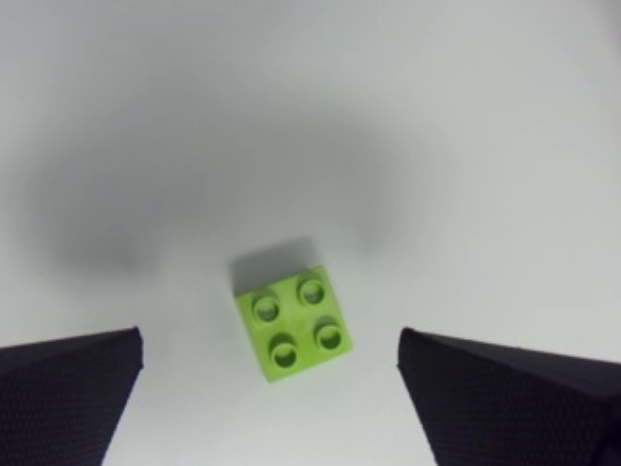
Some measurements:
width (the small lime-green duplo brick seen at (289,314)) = 1.2 inches
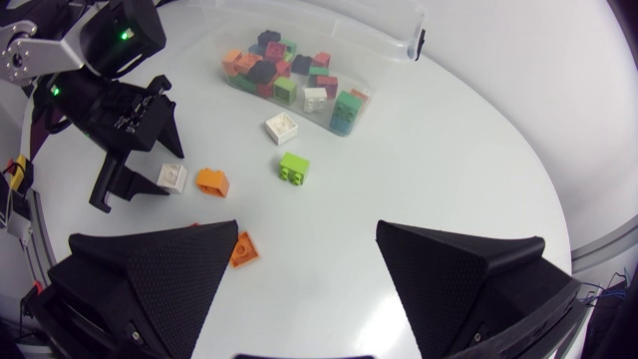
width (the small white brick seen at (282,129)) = 1.5 inches
